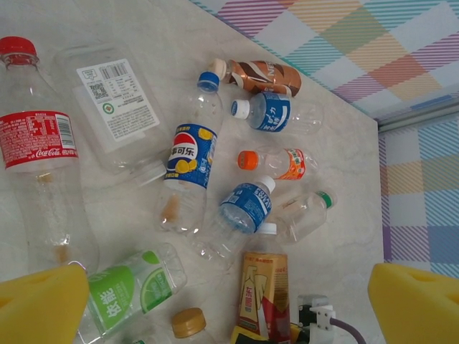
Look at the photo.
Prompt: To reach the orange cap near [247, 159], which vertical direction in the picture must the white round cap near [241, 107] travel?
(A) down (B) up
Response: A

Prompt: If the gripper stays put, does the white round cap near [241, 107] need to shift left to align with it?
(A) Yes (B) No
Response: A

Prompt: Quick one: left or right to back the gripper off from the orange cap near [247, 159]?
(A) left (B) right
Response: A

